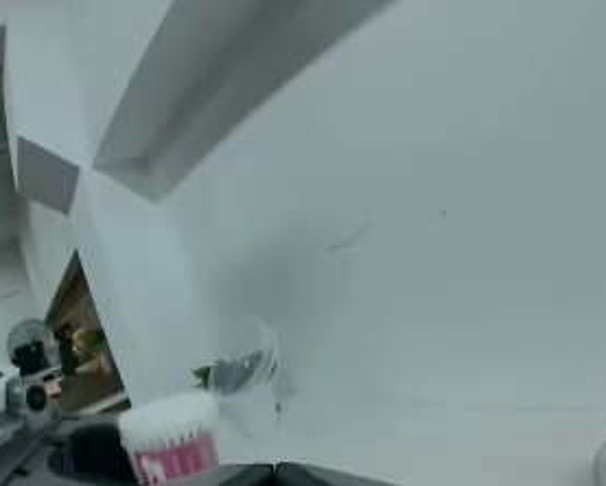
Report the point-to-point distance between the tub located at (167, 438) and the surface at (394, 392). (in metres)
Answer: about 0.470m
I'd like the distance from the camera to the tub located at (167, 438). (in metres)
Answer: about 0.133m
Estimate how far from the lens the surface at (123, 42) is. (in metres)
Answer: about 0.593m
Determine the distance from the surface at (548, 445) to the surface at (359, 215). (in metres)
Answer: about 0.400m
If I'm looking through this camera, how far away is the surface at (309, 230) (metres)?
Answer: about 0.588m
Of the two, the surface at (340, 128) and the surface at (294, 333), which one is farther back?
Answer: the surface at (294, 333)
